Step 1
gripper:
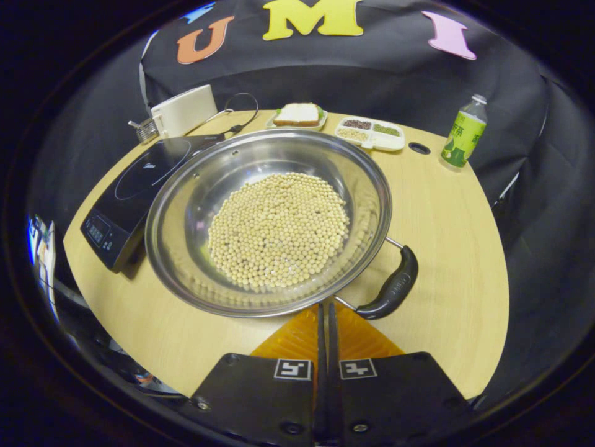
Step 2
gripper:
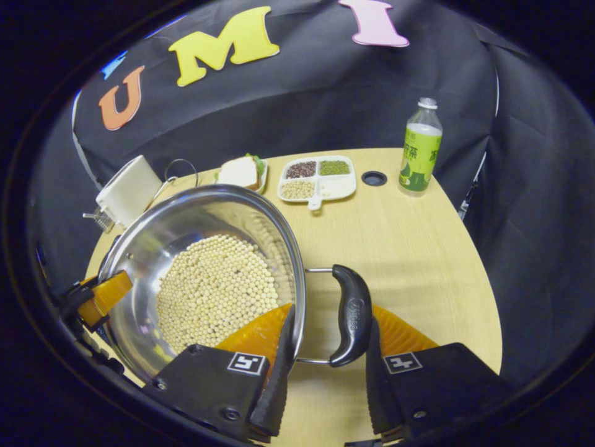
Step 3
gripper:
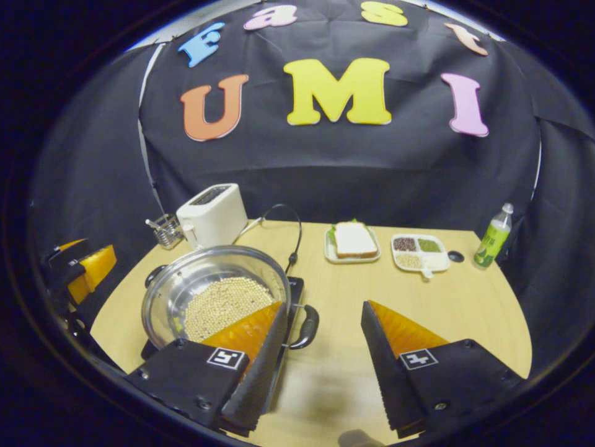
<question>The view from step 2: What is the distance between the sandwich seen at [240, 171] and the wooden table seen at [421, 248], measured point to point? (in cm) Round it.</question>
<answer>That's roughly 43 cm.</answer>
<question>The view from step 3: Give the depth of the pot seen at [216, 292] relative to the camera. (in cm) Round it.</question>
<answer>Approximately 33 cm.</answer>
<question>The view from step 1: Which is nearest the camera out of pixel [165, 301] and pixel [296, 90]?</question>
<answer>Pixel [165, 301] is closer to the camera.</answer>
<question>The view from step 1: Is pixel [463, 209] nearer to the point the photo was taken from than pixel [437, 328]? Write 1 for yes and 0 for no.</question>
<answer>0</answer>
